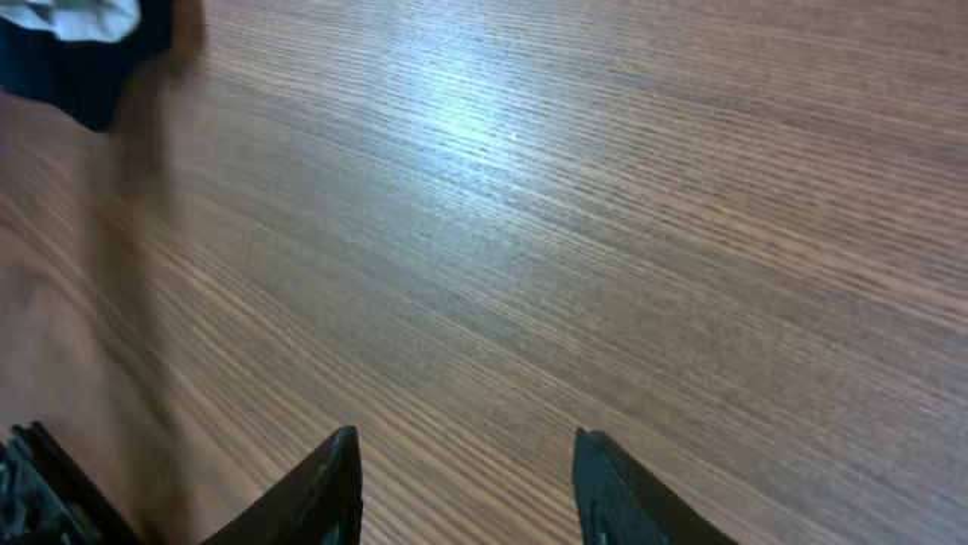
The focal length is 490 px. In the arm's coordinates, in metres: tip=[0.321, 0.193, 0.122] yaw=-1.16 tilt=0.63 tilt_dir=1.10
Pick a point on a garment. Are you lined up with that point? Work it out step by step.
Garment: at (68, 74)
Where the gripper would land if it went straight down: (609, 363)
Gap right in the picture ≈ -0.390 m
Gap up in the picture ≈ 0.193 m
Picture right, in the arm's axes = (cos(yaw), sin(yaw)) = (cos(-1.16), sin(-1.16)) = (0.399, -0.917)
Picture up, in the arm's axes = (-sin(yaw), cos(yaw)) = (0.917, 0.399)
Move = gap right × picture right + gap up × picture up = -0.390 × (0.399, -0.917) + 0.193 × (0.917, 0.399) = (0.021, 0.435) m
New position = tip + move = (0.321, 0.193) + (0.021, 0.435) = (0.342, 0.628) m
Length of the move = √(0.021² + 0.435²) = 0.436 m
Lined up (within 0.02 m)? 0.436 ≥ 0.02, so no
